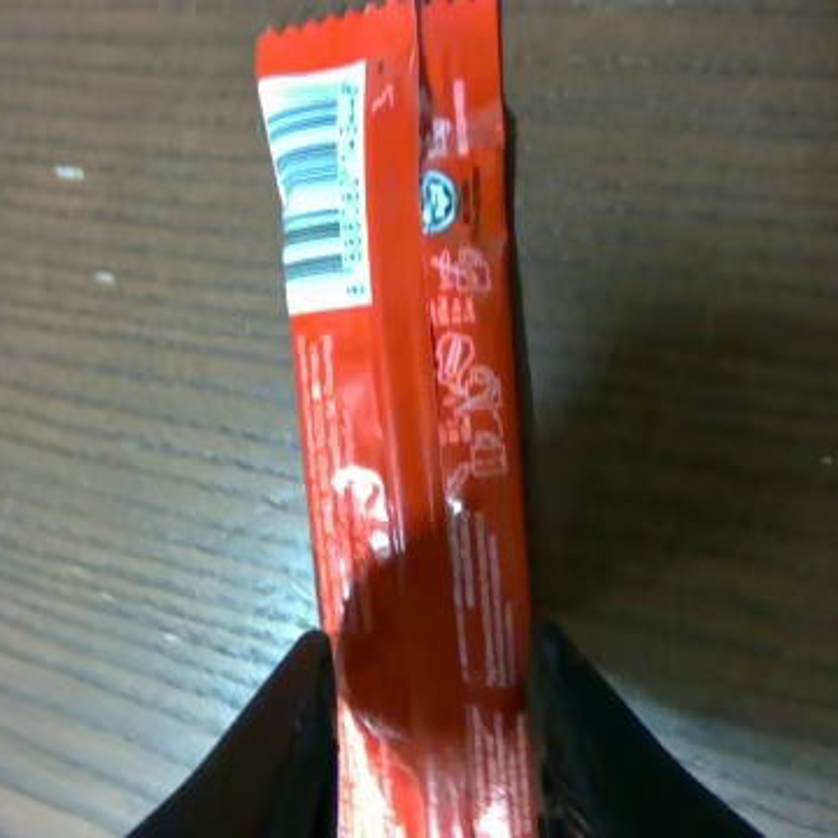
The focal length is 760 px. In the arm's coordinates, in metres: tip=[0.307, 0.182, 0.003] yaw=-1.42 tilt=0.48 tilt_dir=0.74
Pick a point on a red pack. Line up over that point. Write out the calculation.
Red pack: at (380, 77)
Spot straight below the gripper: (413, 688)
Error right in the picture ≈ -0.005 m
Error up in the picture ≈ 0.078 m
Picture right, in the arm's axes = (cos(yaw), sin(yaw)) = (cos(-1.42), sin(-1.42)) = (0.150, -0.989)
Picture up, in the arm's axes = (-sin(yaw), cos(yaw)) = (0.989, 0.150)
Move = error right × picture right + error up × picture up = -0.005 × (0.150, -0.989) + 0.078 × (0.989, 0.150) = (0.076, 0.017) m
Goal = tip + move = (0.307, 0.182) + (0.076, 0.017) = (0.383, 0.199) m
Distance to move = √(0.076² + 0.017²) = 0.078 m
Lined up already (within 0.02 m)? 0.078 ≥ 0.02, so no
